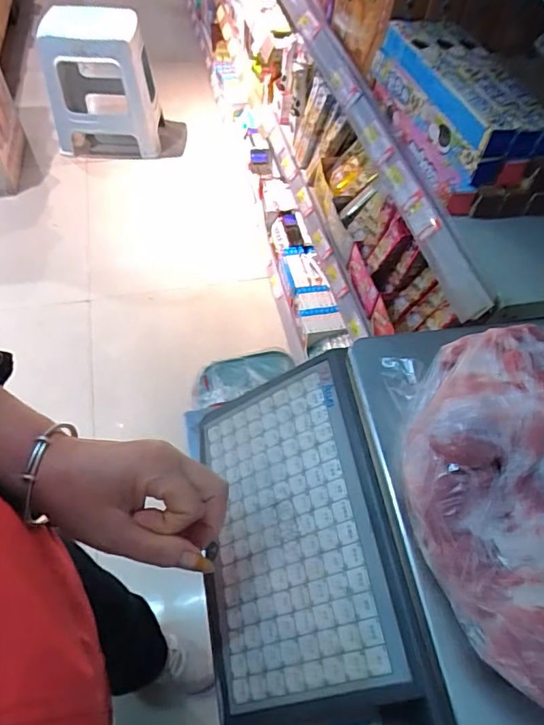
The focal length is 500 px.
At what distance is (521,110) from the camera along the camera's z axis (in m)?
0.620

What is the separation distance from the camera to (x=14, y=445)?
12.70 inches

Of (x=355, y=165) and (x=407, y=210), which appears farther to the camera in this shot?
(x=355, y=165)

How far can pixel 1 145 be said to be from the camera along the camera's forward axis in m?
1.867

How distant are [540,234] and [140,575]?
1.003 m

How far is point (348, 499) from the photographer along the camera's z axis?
0.380 m

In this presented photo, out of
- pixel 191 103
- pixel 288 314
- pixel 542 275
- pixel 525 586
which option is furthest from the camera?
pixel 191 103

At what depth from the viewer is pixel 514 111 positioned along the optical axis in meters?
0.618

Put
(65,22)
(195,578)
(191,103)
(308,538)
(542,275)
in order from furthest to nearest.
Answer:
1. (191,103)
2. (65,22)
3. (195,578)
4. (542,275)
5. (308,538)

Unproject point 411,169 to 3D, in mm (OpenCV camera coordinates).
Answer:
(203, -279, 723)

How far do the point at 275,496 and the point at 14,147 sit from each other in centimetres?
208.5

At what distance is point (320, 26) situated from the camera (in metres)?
0.988

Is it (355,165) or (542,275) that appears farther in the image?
(355,165)

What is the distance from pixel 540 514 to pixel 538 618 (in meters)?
0.059

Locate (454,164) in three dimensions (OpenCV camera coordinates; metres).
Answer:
(0.239, -0.260, 0.655)

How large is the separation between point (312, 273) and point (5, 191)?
1268 millimetres

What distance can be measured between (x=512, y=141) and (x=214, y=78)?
6.172 feet

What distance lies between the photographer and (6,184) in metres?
1.927

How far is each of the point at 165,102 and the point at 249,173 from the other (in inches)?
39.07

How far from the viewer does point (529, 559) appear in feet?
0.908

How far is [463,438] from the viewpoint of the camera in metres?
0.338

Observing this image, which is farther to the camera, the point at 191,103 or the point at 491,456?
the point at 191,103

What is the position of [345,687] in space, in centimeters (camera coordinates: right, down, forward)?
(4.9, 21.8, 32.8)
